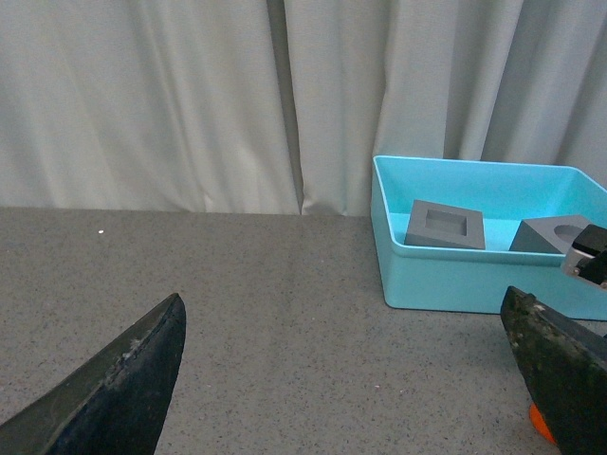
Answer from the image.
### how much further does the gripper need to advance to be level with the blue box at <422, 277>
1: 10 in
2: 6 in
1

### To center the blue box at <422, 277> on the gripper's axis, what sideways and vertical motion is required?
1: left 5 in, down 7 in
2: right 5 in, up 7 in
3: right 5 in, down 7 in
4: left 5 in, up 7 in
3

